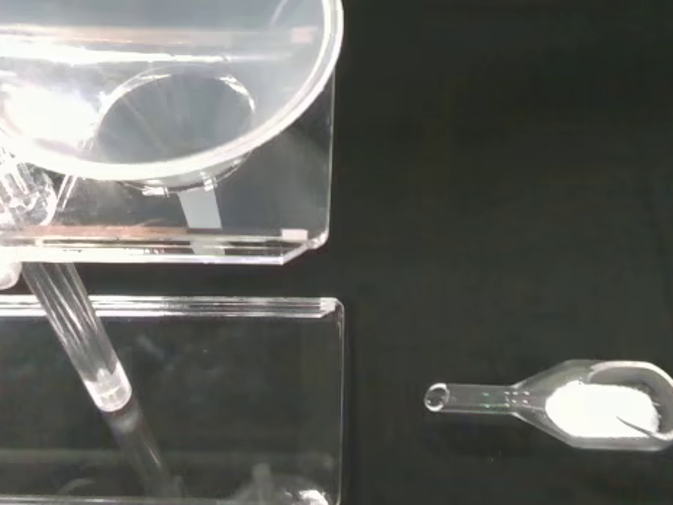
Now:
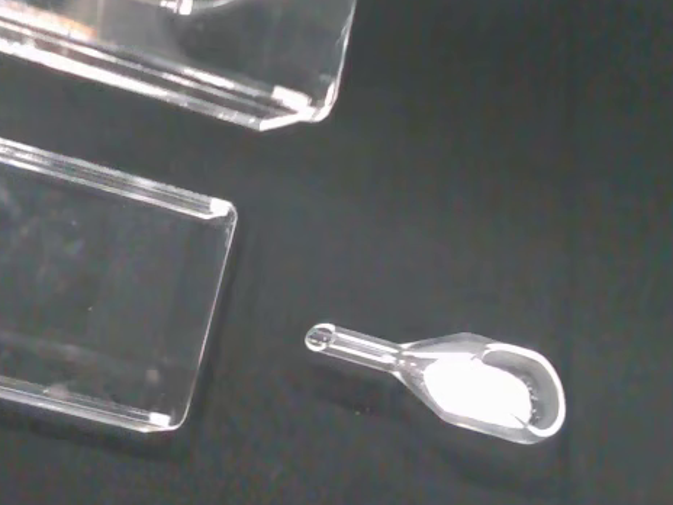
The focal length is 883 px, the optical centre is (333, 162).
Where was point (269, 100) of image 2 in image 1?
[277, 242]
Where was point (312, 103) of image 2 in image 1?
[311, 235]
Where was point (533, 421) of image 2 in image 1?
[660, 427]
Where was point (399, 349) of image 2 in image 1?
[511, 390]
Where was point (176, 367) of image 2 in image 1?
[323, 453]
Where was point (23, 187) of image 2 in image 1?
[159, 333]
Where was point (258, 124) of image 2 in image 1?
[278, 260]
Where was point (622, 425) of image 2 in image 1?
out of view
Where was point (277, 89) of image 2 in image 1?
[283, 231]
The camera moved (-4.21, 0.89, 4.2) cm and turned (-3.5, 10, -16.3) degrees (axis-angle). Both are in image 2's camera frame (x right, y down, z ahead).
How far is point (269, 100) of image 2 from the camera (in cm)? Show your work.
Same point in image 1: (277, 242)
Lens distortion: small
Without the rotation = (277, 242) rotated by (3.5, -10, 16.3) degrees = (108, 148)
Parallax in x = 108 - 269 = -161 px
Pixels from centre = 108 - 333 = -225 px
Depth = (focal length * move right - pixels from centre * move ahead) / parallax = (883 * (-4.21) - (-225) * 4.2) / (-161) = (-3717.43 - (-945)) / (-161) = -2772.43 / (-161) = 17.2 cm
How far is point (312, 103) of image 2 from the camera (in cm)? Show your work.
Same point in image 1: (311, 235)
Lens distortion: small
Without the rotation = (311, 235) rotated by (3.5, -10, 16.3) degrees = (144, 151)
Parallax in x = 144 - 312 = -168 px
Pixels from centre = 144 - 333 = -189 px
Depth = (focal length * move right - pixels from centre * move ahead) / parallax = (883 * (-4.21) - (-189) * 4.2) / (-168) = (-3717.43 - (-793.8)) / (-168) = -2923.63 / (-168) = 17.4 cm
